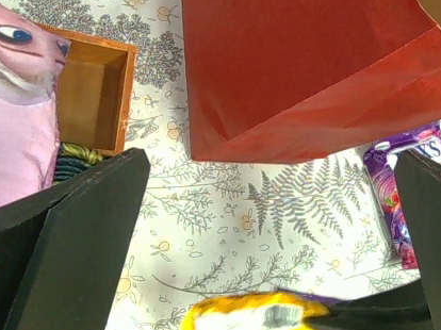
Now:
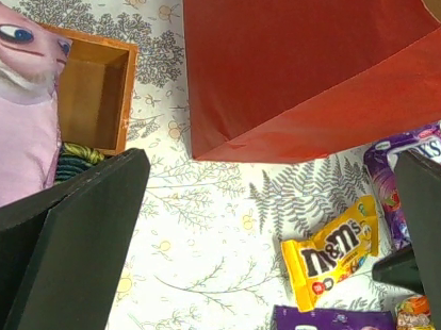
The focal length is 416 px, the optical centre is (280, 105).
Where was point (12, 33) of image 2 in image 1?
[10, 34]
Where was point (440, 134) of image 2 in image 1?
[440, 135]
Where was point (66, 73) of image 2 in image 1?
[65, 74]
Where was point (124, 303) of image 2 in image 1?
[123, 304]
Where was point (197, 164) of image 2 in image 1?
[196, 164]
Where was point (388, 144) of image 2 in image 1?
[387, 144]
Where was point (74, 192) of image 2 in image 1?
on the gripper
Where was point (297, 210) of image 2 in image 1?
[296, 210]
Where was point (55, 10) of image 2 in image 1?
[55, 11]
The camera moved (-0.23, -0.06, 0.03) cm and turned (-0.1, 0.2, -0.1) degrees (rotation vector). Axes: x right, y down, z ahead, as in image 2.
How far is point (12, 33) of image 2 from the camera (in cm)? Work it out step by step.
In image 1: (10, 34)
Lens distortion: small
Without the rotation = (10, 34) rotated by (0.1, -0.2, 0.1) degrees = (8, 33)
Shift in x = 8 − 12 = -4 px, too small to triangulate
Depth by eye ≈ 25.4 cm
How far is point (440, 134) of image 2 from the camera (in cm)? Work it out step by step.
In image 1: (440, 135)
Lens distortion: small
Without the rotation = (440, 135) rotated by (0.1, -0.2, 0.1) degrees = (438, 135)
Shift in x = 438 − 440 = -2 px, too small to triangulate
Depth by eye ≈ 52.1 cm
